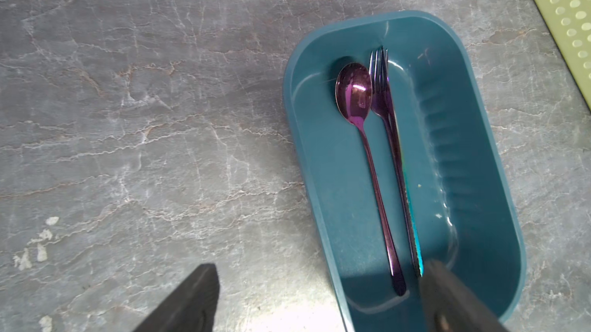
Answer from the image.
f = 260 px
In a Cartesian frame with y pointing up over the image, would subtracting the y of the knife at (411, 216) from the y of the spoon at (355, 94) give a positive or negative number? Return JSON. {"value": "positive"}
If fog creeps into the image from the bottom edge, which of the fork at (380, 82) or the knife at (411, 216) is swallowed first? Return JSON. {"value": "the knife"}
